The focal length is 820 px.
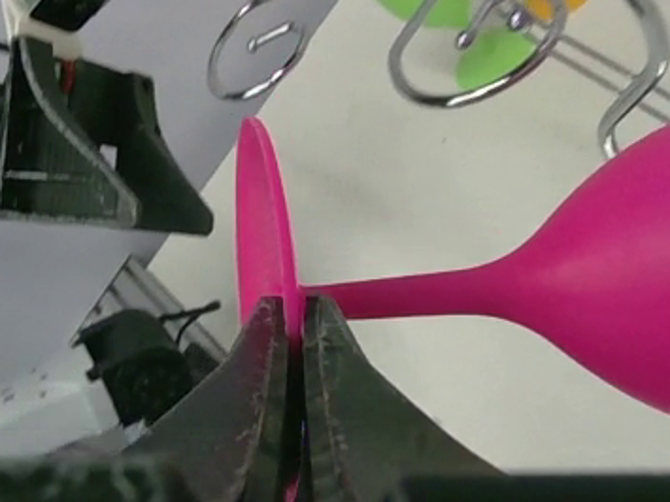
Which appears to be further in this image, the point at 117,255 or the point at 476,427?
the point at 117,255

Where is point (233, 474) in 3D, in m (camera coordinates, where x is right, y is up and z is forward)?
(-0.009, -0.020, 0.072)

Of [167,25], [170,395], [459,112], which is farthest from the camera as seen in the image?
[167,25]

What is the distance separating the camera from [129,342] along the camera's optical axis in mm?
670

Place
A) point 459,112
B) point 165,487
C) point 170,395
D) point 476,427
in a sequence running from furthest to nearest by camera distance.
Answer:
1. point 459,112
2. point 170,395
3. point 476,427
4. point 165,487

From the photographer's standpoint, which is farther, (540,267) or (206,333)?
(206,333)

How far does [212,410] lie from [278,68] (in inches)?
36.03

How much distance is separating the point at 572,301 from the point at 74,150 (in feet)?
1.079

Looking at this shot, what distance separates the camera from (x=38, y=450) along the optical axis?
0.642m

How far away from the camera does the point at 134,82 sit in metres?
0.508

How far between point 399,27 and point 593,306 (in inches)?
29.00

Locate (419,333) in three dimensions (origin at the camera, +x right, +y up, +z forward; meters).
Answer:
(0.065, -0.063, 0.638)

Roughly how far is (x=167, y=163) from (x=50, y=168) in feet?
0.263

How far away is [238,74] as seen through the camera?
0.949 m

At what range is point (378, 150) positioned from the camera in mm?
779

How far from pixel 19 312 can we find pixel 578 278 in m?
0.901

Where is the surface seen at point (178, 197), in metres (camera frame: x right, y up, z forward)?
(-0.094, 0.032, 0.484)

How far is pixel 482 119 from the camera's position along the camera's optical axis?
705 mm

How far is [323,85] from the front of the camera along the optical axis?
89.6 centimetres

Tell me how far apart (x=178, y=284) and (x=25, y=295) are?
0.204 m

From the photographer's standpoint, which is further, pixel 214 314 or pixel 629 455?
pixel 214 314

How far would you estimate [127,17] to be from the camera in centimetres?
85.1

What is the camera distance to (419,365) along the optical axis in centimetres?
62.3
